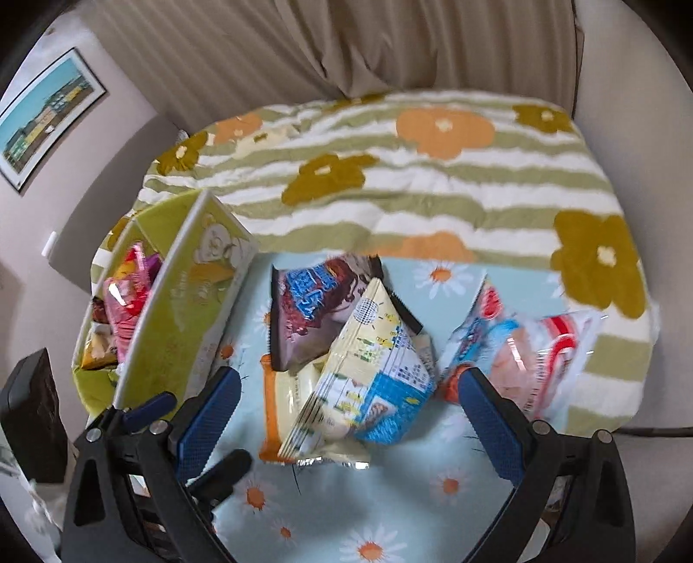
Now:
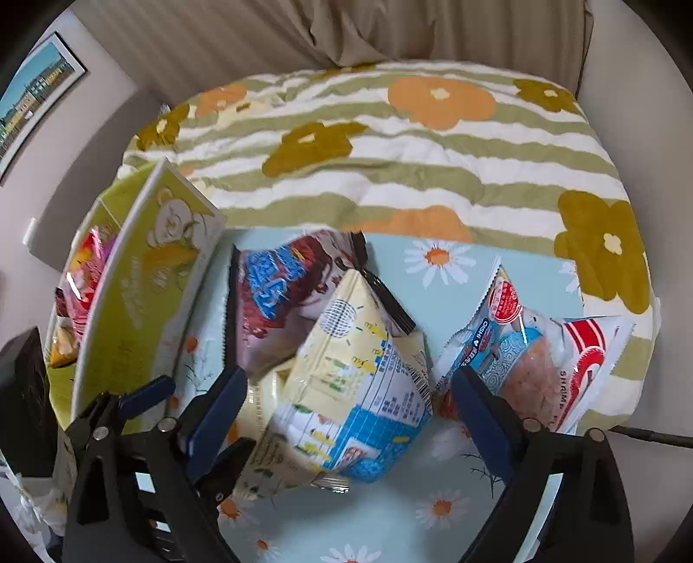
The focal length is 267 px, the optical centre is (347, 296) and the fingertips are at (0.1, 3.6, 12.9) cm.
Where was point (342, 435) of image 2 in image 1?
[369, 394]
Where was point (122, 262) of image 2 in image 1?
[172, 274]
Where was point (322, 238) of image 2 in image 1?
[348, 260]
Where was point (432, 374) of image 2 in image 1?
[437, 366]
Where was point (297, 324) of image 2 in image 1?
[329, 326]
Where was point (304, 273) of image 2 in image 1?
[337, 286]
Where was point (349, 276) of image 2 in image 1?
[372, 283]
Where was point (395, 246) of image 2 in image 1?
[406, 267]
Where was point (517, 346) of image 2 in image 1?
[500, 335]
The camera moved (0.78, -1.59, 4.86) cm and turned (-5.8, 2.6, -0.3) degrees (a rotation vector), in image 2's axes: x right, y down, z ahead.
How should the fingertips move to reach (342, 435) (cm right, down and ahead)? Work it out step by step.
In image 1: (369, 394)
Lens distortion: too large to triangulate
Depth by eye ≈ 9.6 cm
Right of the camera ≈ -0.2 cm
Down from the camera ≈ 5.6 cm
Offset = (right, down, depth) - fingertips = (-0.2, 5.6, 9.6) - (0.1, 3.6, 12.9) = (-0.3, 2.0, -3.3) cm
Between the fingers? maybe
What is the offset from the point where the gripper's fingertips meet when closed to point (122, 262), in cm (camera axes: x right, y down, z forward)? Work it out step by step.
In image 1: (172, 274)
Lens distortion: too large to triangulate
Depth by eye ≈ 16.8 cm
Right of the camera ≈ -19.6 cm
Down from the camera ≈ -2.9 cm
Offset = (right, down, depth) - fingertips = (-19.6, -2.9, 16.8) - (0.1, 3.6, 12.9) = (-19.7, -6.5, 3.9) cm
Between the fingers? no
